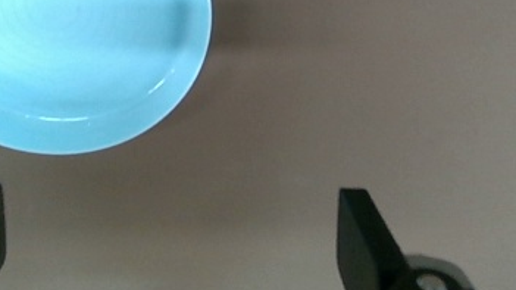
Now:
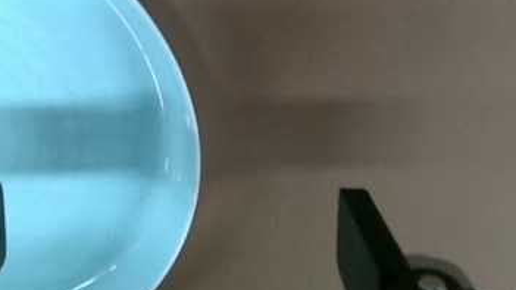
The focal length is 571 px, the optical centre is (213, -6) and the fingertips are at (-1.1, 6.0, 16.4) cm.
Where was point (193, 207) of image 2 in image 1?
[200, 65]
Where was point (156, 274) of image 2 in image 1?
[173, 102]
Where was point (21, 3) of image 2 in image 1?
out of view
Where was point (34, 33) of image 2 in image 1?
out of view
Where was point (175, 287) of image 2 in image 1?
[185, 115]
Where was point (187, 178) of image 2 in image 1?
[198, 44]
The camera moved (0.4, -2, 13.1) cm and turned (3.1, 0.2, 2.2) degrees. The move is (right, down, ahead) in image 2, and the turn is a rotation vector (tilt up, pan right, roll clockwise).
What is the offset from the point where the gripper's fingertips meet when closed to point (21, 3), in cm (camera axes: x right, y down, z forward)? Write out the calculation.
In image 1: out of view, so can't triangulate
Depth by eye ≈ 17.8 cm
Right of the camera = (x − centre x) × depth ÷ focal length = (21 − 213) × 17.8 ÷ 571 = -6.0 cm
Down from the camera = (y − centre y) × depth ÷ focal length = (3 − (-6)) × 17.8 ÷ 571 = 0.3 cm
From the fingertips = (right, down, depth) − fingertips = (-6.0, 0.3, 17.8) − (-1.1, 6.0, 16.4) = (-4.9, -5.7, 1.4) cm
Between the fingers? no
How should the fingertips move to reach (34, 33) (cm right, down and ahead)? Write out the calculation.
In image 1: out of view, so can't triangulate
Depth by eye ≈ 18.1 cm
Right of the camera = (x − centre x) × depth ÷ focal length = (34 − 213) × 18.1 ÷ 571 = -5.7 cm
Down from the camera = (y − centre y) × depth ÷ focal length = (33 − (-6)) × 18.1 ÷ 571 = 1.2 cm
From the fingertips = (right, down, depth) − fingertips = (-5.7, 1.2, 18.1) − (-1.1, 6.0, 16.4) = (-4.6, -4.8, 1.7) cm
Between the fingers? no
